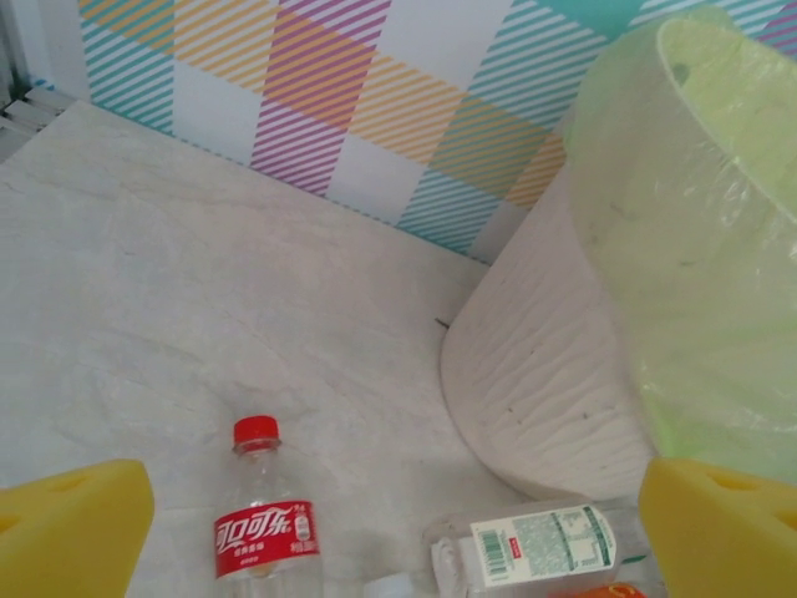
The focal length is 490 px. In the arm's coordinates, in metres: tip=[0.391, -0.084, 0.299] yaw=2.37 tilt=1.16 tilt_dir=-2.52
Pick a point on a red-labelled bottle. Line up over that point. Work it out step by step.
Red-labelled bottle: at (264, 530)
Spot straight below the gripper: below the image
Offset right in the image ≈ 0.008 m
Offset up in the image ≈ 0.041 m
Image right, in the arm's axes = (cos(yaw), sin(yaw)) = (cos(2.37), sin(2.37)) = (-0.717, 0.697)
Image up, in the arm's axes = (-sin(yaw), cos(yaw)) = (-0.697, -0.717)
Move = offset right · image right + offset up · image up = 0.008 · (-0.717, 0.697) + 0.041 · (-0.697, -0.717) = (-0.034, -0.024) m
New position = tip + move = (0.391, -0.084) + (-0.034, -0.024) = (0.357, -0.108) m
Distance to move = √((-0.034)² + (-0.024)²) = 0.042 m
Lined up before the move (within 0.02 m)? 0.042 ≥ 0.02, so no
